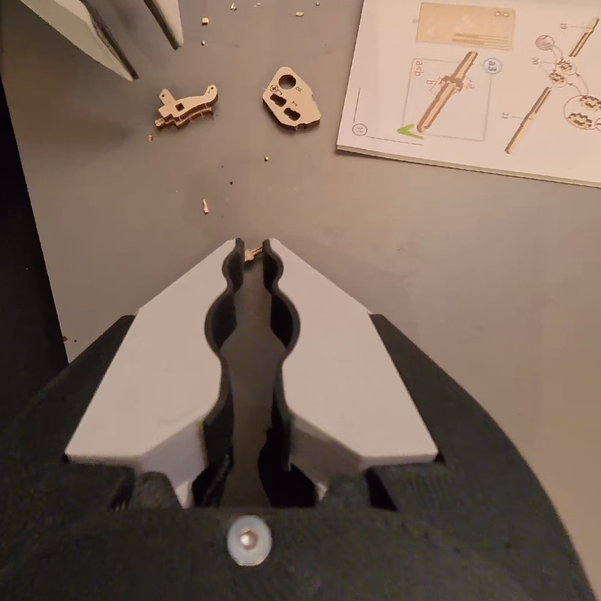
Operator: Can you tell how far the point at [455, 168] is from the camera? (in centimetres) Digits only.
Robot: 16.5
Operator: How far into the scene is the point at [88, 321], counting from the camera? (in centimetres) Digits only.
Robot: 14.8
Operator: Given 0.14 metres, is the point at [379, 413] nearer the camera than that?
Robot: yep
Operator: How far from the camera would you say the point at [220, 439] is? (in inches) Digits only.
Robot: 2.9
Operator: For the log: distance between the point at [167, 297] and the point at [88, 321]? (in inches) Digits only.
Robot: 2.9
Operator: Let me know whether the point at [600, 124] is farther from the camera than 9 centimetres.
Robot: yep
